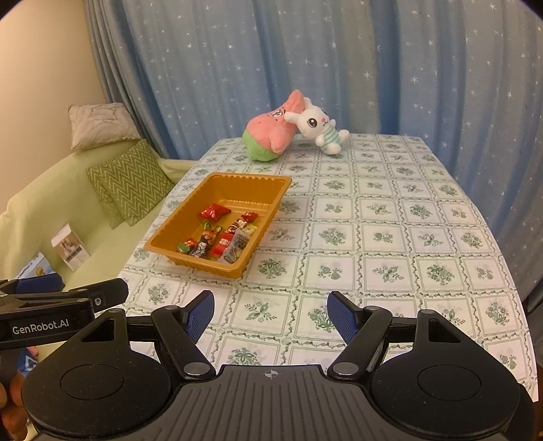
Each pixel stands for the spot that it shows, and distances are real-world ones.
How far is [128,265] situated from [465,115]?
46.32 inches

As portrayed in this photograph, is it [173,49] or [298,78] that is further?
[173,49]

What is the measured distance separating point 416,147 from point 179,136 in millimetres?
1287

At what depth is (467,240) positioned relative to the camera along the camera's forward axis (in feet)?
1.33

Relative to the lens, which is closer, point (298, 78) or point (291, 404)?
point (291, 404)

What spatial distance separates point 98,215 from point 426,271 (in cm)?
152.2

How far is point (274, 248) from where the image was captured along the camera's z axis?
1.591 feet

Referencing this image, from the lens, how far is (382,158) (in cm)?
68.1

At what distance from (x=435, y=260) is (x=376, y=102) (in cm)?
62.7

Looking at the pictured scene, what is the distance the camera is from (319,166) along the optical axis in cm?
68.4

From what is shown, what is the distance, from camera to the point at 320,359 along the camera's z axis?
1.024 ft

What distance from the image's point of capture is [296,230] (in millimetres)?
514

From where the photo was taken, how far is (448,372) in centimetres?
4.7

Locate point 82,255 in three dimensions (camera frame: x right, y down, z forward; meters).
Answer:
(-0.960, 0.106, 1.035)

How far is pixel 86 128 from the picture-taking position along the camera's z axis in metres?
1.07

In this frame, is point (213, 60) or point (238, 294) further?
point (213, 60)

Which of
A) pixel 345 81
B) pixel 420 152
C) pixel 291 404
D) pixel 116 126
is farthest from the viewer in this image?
pixel 116 126

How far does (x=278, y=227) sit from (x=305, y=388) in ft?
1.58

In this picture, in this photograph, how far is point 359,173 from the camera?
63.0 centimetres

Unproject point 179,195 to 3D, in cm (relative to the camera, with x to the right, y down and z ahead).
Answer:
(-25.9, -11.0, 68.1)

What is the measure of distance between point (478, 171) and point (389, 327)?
1.08m

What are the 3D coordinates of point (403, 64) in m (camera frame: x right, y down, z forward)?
(0.476, -0.610, 0.665)

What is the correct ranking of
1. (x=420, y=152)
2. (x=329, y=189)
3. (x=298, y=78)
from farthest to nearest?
(x=298, y=78), (x=420, y=152), (x=329, y=189)
